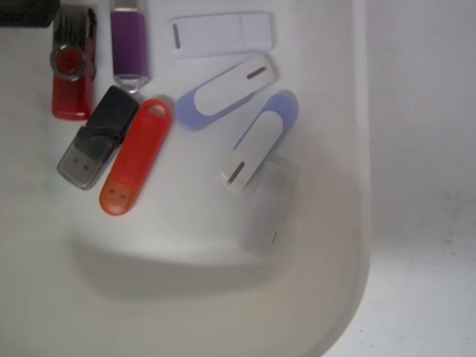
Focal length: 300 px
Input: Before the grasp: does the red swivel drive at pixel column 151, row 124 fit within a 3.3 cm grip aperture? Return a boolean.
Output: True
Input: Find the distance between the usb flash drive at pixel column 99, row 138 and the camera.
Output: I'd estimate 16 cm.
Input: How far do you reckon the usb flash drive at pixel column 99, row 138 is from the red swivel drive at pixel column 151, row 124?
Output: About 3 cm.
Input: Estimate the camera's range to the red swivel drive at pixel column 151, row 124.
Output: About 16 cm from the camera.
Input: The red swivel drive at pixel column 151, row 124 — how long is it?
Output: 7 cm or so.
